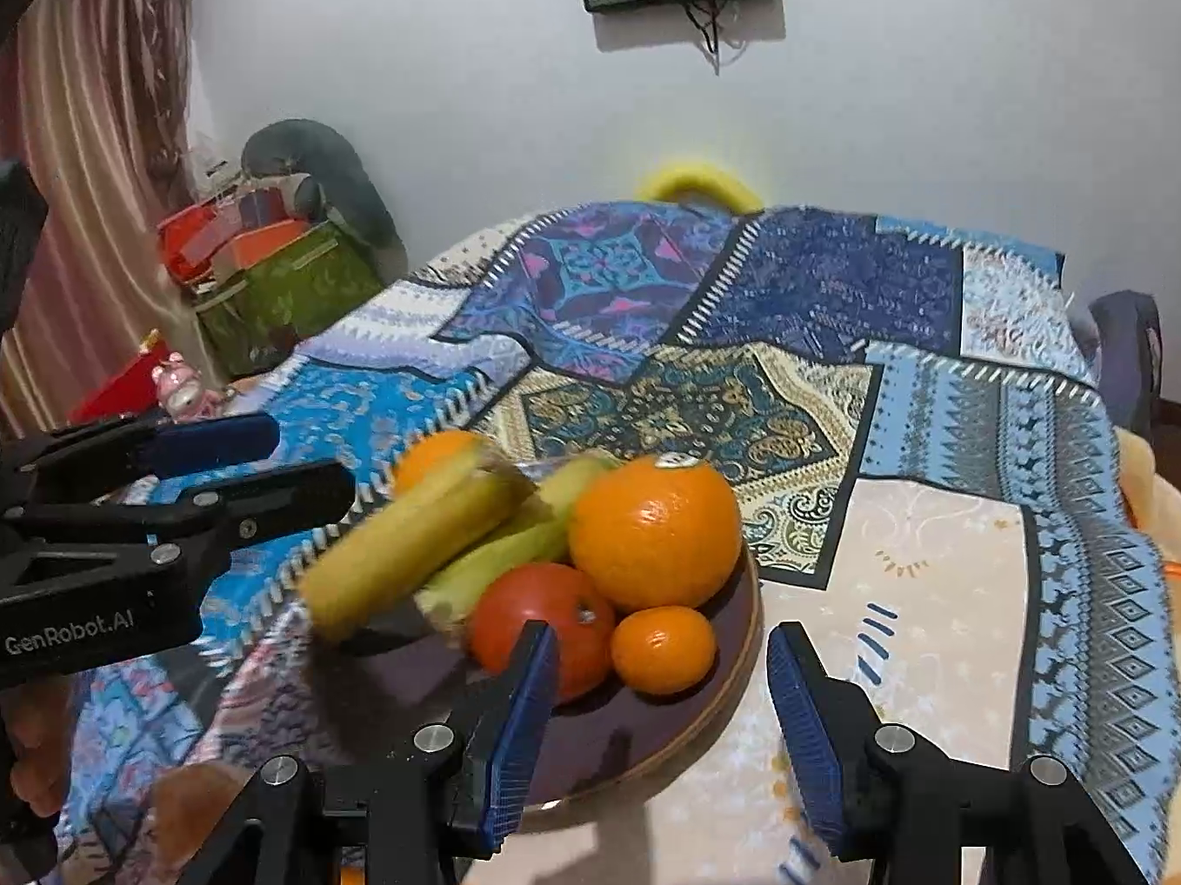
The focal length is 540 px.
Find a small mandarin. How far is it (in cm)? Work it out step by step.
Pixel: (663, 649)
Edges: (612, 664), (716, 638)
Span in pixels = √((716 − 612)² + (664 − 638)²) = 107 px
Physical span ≈ 3.5 cm
Distance = focal length × physical span / span in pixels = 540 × 3.5 / 107 = 17.7 cm
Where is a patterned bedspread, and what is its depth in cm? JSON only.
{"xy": [978, 539], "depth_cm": 21.2}
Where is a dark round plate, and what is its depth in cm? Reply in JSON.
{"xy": [726, 677], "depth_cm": 17.0}
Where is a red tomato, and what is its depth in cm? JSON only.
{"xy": [524, 595], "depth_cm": 16.7}
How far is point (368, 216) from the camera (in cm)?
118.7
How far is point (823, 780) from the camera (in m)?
0.07
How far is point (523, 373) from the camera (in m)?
0.37
